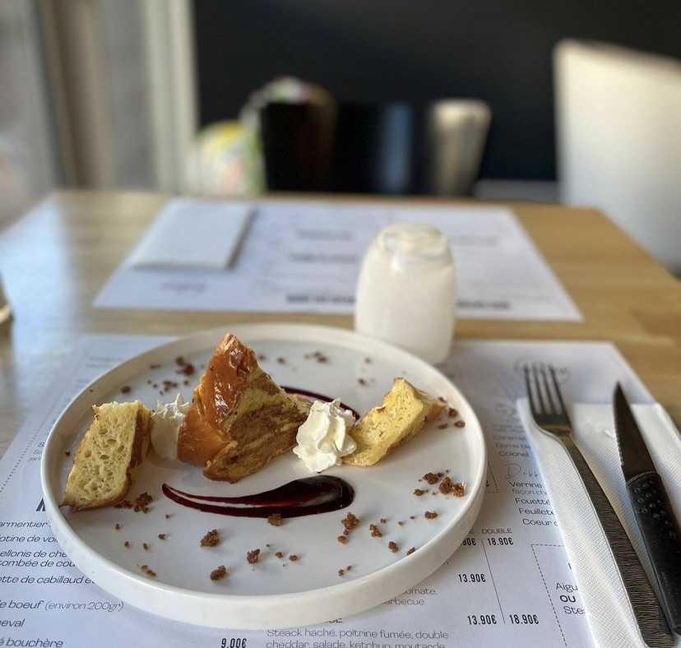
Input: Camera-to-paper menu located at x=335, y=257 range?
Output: roughly 94.1 centimetres
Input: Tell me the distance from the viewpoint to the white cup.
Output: roughly 71.9 centimetres
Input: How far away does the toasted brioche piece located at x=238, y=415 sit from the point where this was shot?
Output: roughly 59.8 centimetres
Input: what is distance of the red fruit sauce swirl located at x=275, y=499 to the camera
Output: roughly 59.1 centimetres
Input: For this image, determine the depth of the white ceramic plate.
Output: roughly 56.7 centimetres
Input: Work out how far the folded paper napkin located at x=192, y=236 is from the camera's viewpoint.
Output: roughly 95.6 centimetres
